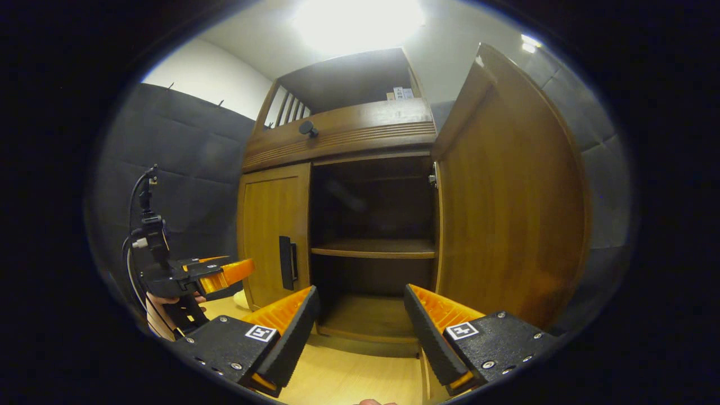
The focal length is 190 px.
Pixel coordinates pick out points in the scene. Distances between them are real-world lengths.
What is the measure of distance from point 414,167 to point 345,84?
596 mm

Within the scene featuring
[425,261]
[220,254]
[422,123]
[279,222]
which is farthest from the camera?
[220,254]

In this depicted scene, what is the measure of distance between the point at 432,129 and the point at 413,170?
0.19 metres

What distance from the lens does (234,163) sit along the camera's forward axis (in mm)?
1049

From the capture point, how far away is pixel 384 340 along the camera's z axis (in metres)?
0.30

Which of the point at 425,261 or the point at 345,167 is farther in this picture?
the point at 425,261

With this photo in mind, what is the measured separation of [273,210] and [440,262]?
0.39m

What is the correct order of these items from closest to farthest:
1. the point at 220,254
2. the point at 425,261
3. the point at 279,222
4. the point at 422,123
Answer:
the point at 422,123 → the point at 279,222 → the point at 425,261 → the point at 220,254

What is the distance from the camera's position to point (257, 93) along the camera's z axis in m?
1.24

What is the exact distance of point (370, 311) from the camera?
0.47 metres

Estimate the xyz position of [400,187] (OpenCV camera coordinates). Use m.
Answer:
(0.145, -0.083, 0.655)

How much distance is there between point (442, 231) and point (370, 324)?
344 mm

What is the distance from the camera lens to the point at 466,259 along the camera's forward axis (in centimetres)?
17.7

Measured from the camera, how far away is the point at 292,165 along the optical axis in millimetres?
405

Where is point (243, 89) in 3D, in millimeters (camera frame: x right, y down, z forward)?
(-1121, -1267, 1082)

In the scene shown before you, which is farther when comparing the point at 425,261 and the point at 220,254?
the point at 220,254

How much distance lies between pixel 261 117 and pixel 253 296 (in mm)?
705

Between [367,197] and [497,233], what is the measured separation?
0.58 metres

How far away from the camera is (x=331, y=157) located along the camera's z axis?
1.254 feet

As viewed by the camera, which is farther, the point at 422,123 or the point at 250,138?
the point at 250,138

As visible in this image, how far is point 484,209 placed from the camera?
5.47 inches

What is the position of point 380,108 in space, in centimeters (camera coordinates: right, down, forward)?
(4.4, -25.6, 35.8)

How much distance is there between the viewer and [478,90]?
9.7 cm
